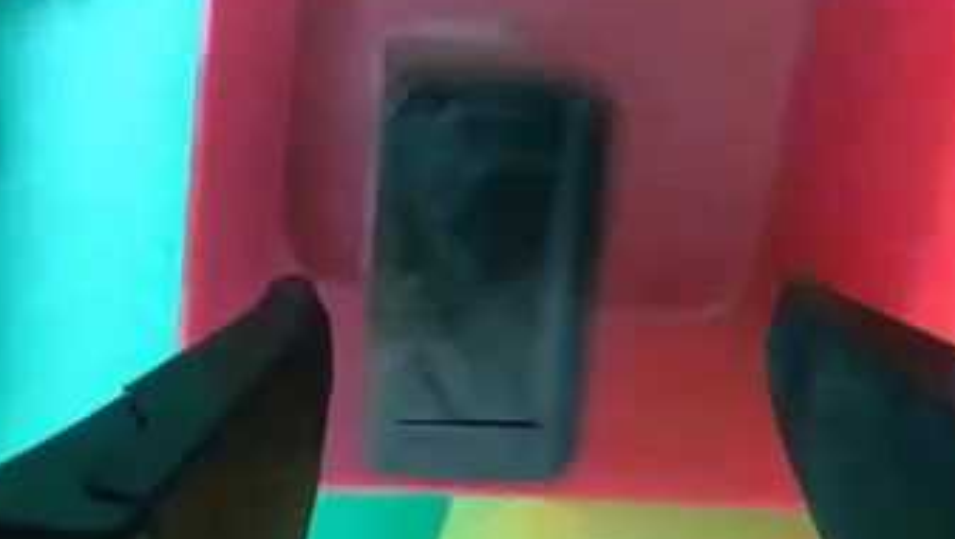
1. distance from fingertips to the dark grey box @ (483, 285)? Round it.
2 centimeters.
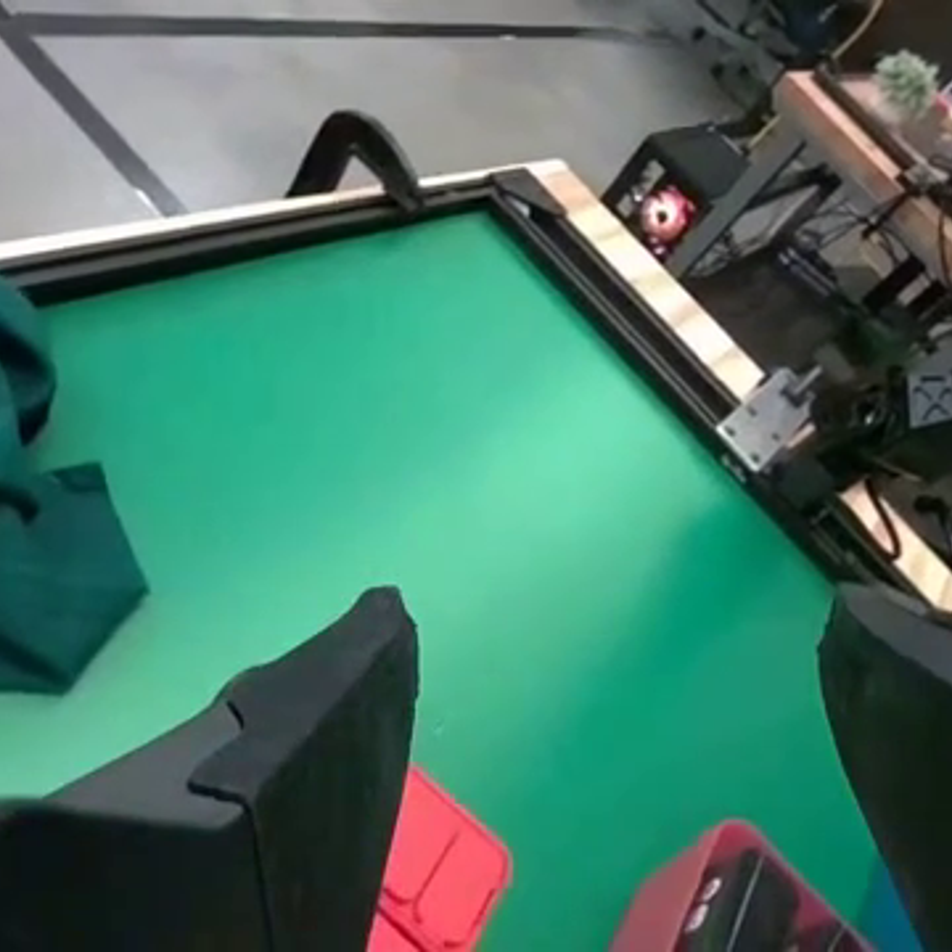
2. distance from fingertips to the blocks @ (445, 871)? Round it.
23 centimeters.
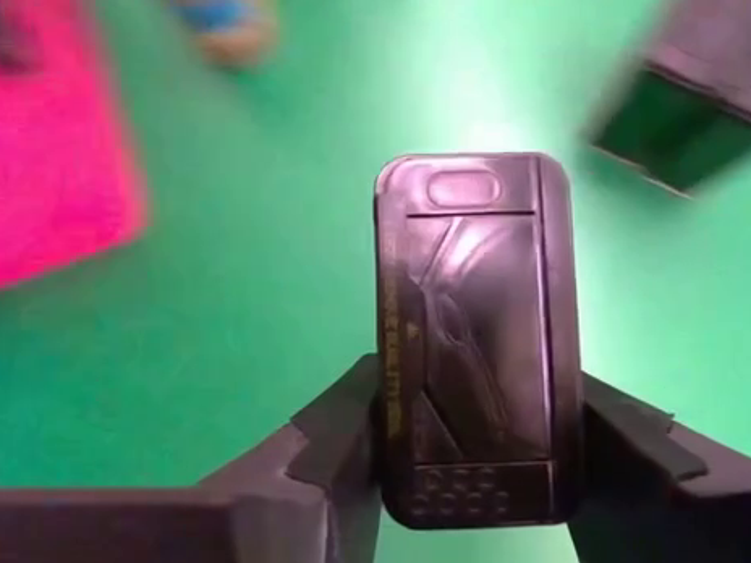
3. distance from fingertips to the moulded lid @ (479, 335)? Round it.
3 centimeters.
